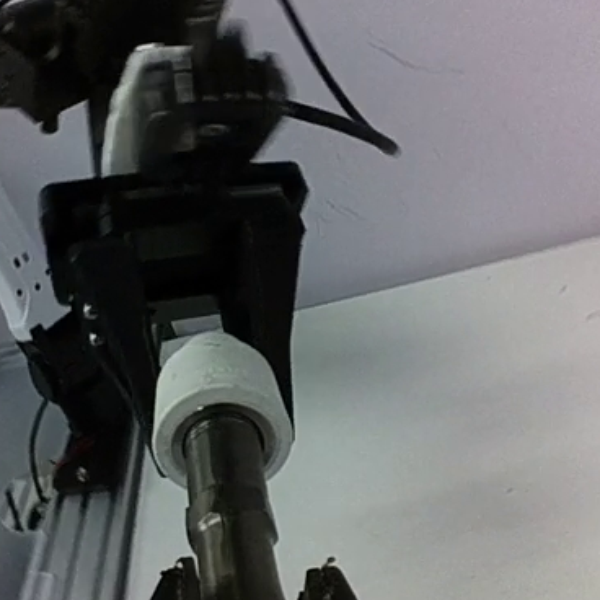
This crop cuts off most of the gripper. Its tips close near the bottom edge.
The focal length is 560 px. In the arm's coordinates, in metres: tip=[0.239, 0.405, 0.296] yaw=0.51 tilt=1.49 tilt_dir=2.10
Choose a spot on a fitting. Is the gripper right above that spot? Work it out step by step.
Fitting: at (217, 398)
Where the gripper would land: (263, 591)
Gap right in the image: about -0.010 m
Gap up in the image: about 0.055 m
Image right, in the arm's axes = (cos(yaw), sin(yaw)) = (cos(0.51), sin(0.51)) = (0.873, 0.488)
Image up, in the arm's axes = (-sin(yaw), cos(yaw)) = (-0.488, 0.873)
Move = gap right * image right + gap up * image up = -0.010 * (0.873, 0.488) + 0.055 * (-0.488, 0.873) = (-0.036, 0.043) m
New position = tip + move = (0.239, 0.405) + (-0.036, 0.043) = (0.203, 0.448) m
Distance to move = sqrt((-0.036)^2 + 0.043^2) = 0.056 m
Lined up (within 0.02 m)? 0.056 >= 0.02, so no
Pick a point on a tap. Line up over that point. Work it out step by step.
Tap: at (238, 545)
Where the gripper would land: (263, 591)
Gap right in the image: about -0.004 m
Gap up in the image: about 0.009 m
Image right, in the arm's axes = (cos(yaw), sin(yaw)) = (cos(0.51), sin(0.51)) = (0.873, 0.488)
Image up, in the arm's axes = (-sin(yaw), cos(yaw)) = (-0.488, 0.873)
Move = gap right * image right + gap up * image up = -0.004 * (0.873, 0.488) + 0.009 * (-0.488, 0.873) = (-0.008, 0.006) m
New position = tip + move = (0.239, 0.405) + (-0.008, 0.006) = (0.231, 0.411) m
Distance to move = sqrt((-0.008)^2 + 0.006^2) = 0.010 m
Lined up to begin with (within 0.02 m)? 0.010 < 0.02, so yes
